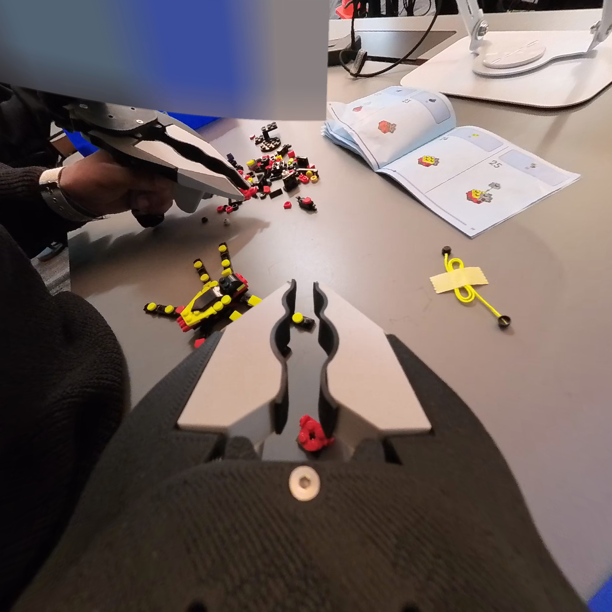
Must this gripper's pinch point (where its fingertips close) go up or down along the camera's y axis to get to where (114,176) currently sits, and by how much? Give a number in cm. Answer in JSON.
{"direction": "up", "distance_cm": 11.5}

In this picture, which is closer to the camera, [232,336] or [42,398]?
[232,336]

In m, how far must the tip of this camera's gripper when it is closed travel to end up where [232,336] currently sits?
0.070

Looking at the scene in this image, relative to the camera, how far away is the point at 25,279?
0.208 meters

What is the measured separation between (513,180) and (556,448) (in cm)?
20.8

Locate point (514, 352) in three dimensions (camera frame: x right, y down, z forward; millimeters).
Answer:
(124, 28, 152)

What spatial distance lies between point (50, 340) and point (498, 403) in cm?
31.1

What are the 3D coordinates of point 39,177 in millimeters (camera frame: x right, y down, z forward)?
(-276, -133, 265)

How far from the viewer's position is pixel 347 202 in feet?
0.870

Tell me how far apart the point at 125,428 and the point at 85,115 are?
29.0 centimetres

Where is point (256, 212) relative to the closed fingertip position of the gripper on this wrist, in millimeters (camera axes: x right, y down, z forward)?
(-58, -94, 146)

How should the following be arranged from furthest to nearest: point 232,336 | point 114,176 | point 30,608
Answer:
point 114,176 → point 232,336 → point 30,608

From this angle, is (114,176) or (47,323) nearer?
(47,323)

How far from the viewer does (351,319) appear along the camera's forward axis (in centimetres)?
10.1

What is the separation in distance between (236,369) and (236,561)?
0.148 ft

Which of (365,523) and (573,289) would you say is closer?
(365,523)

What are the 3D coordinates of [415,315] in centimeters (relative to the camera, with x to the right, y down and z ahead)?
(7.7, 0.7, 18.1)

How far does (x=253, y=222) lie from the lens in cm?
29.0

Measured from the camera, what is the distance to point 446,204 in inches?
8.89

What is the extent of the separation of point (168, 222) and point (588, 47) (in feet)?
1.727

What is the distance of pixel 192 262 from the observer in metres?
0.280

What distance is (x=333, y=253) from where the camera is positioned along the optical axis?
0.763 feet

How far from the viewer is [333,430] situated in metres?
0.076

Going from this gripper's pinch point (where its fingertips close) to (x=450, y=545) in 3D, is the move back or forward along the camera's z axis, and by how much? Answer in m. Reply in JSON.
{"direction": "back", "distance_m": 0.110}

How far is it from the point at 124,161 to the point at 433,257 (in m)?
0.280

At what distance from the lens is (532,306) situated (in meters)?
0.163

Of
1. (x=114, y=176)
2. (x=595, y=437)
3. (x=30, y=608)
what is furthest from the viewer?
(x=114, y=176)
